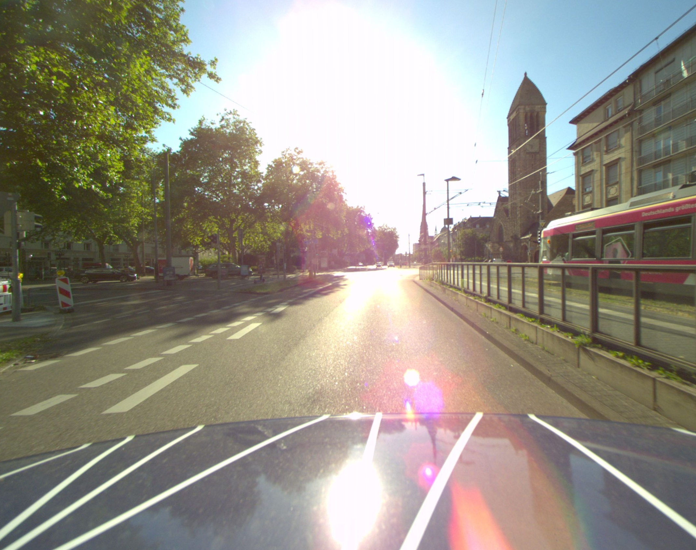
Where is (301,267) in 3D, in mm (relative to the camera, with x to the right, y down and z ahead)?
(-8630, -1527, 59142)

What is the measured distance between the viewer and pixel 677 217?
729 cm

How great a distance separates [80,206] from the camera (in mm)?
18179

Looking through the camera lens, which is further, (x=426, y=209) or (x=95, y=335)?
(x=426, y=209)

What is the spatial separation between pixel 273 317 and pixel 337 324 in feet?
7.74

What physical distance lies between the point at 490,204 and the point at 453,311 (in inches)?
730

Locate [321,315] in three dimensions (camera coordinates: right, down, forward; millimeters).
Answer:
(-749, 1231, 9367)

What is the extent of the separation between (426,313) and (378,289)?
25.7 feet

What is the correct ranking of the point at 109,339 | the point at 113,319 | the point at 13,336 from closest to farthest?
the point at 109,339 → the point at 13,336 → the point at 113,319

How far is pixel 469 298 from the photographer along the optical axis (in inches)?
335

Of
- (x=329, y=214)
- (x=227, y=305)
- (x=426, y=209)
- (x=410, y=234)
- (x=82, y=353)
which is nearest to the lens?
(x=82, y=353)

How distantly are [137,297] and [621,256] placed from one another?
21766mm

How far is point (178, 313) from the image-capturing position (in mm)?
10789

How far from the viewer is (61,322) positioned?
10283 millimetres

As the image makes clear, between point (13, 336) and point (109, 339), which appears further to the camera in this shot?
point (13, 336)

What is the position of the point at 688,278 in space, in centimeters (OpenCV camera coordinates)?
(916, 10, 701)

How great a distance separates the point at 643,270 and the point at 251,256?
62672mm

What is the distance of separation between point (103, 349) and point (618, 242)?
15164 mm

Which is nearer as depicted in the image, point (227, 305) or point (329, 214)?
point (227, 305)

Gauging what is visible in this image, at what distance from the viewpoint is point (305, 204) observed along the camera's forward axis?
37.8 metres

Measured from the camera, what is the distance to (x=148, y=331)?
8406 millimetres

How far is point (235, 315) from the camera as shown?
9.97 meters

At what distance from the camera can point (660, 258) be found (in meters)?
7.88
